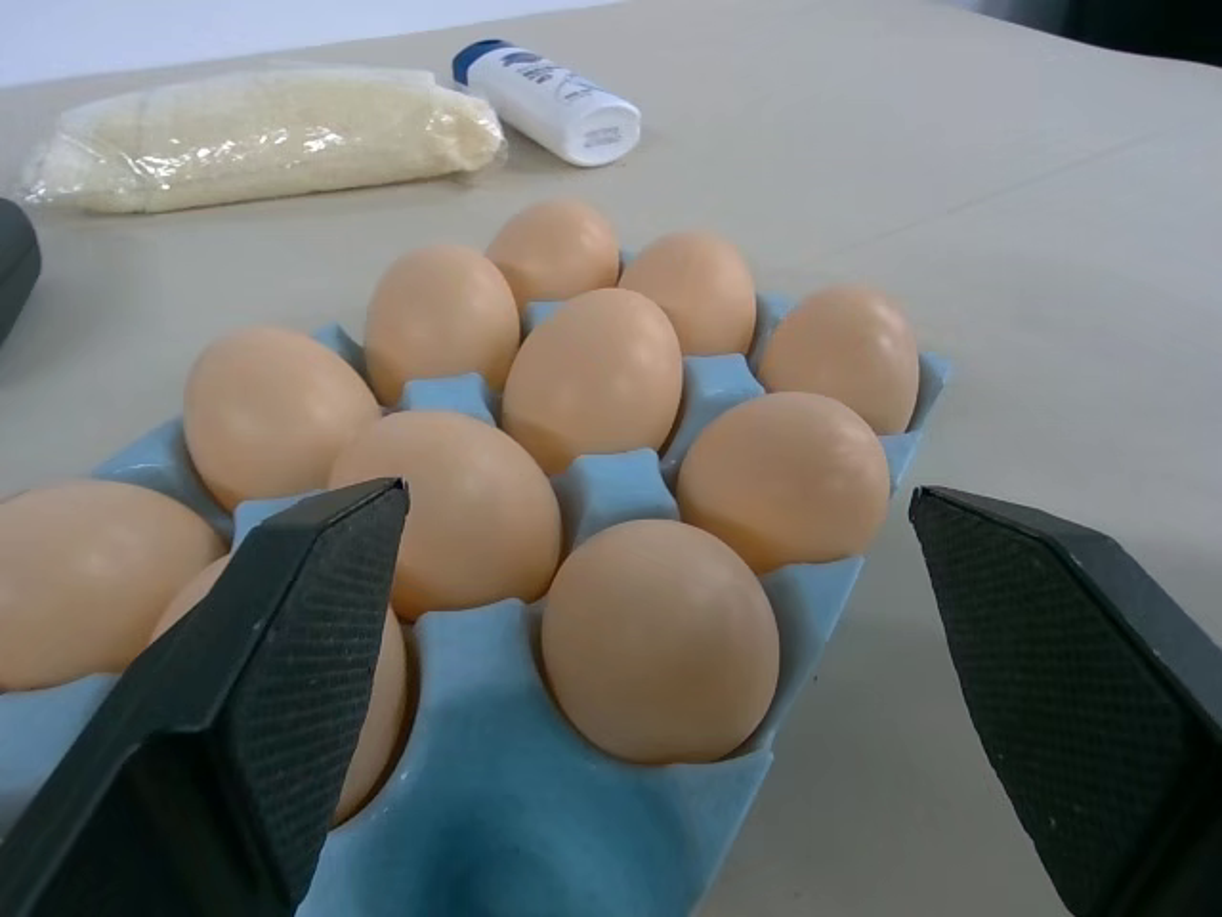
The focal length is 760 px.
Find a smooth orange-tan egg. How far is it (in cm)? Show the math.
Position in the image: (787, 478)
Opposite edges: (678, 499), (885, 462)
Span in the image = √((885 − 678)² + (499 − 462)²) = 210 px
Physical span ≈ 4.2 cm
Distance from the camera = focal length × physical span / span in the image = 760 × 4.2 / 210 = 15.2 cm
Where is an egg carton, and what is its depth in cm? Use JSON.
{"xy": [503, 816], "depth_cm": 11.1}
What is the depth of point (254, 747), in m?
0.060
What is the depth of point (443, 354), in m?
0.188
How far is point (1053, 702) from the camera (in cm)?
7.2
